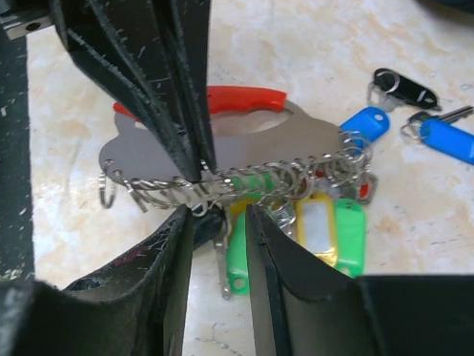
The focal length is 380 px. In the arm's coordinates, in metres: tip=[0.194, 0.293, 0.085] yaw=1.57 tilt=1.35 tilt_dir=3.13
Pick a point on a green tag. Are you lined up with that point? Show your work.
Green tag: pixel (350, 217)
Where the gripper would land if lowered straight down: (218, 257)
Offset right in the picture ≈ 0.078 m
Offset up in the picture ≈ 0.023 m
Picture right, in the arm's axes = (cos(yaw), sin(yaw)) = (cos(1.57), sin(1.57)) = (0.001, 1.000)
Picture up, in the arm's axes = (-sin(yaw), cos(yaw)) = (-1.000, 0.001)
Move = offset right * picture right + offset up * picture up = 0.078 * (0.001, 1.000) + 0.023 * (-1.000, 0.001) = (-0.023, 0.078) m
New position = tip + move = (0.194, 0.293) + (-0.023, 0.078) = (0.171, 0.371) m
Distance to move = sqrt((-0.023)^2 + 0.078^2) = 0.081 m
Lined up (within 0.02 m)? 0.081 >= 0.02, so no
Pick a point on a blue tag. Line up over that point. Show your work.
Blue tag: pixel (442, 136)
Where the gripper would land if lowered straight down: (218, 257)
Offset right in the picture ≈ 0.147 m
Offset up in the picture ≈ 0.079 m
Picture right, in the arm's axes = (cos(yaw), sin(yaw)) = (cos(1.57), sin(1.57)) = (0.001, 1.000)
Picture up, in the arm's axes = (-sin(yaw), cos(yaw)) = (-1.000, 0.001)
Move = offset right * picture right + offset up * picture up = 0.147 * (0.001, 1.000) + 0.079 * (-1.000, 0.001) = (-0.079, 0.147) m
New position = tip + move = (0.194, 0.293) + (-0.079, 0.147) = (0.115, 0.440) m
Distance to move = sqrt((-0.079)^2 + 0.147^2) = 0.167 m
Lined up before moving (within 0.02 m)? 0.167 >= 0.02, so no
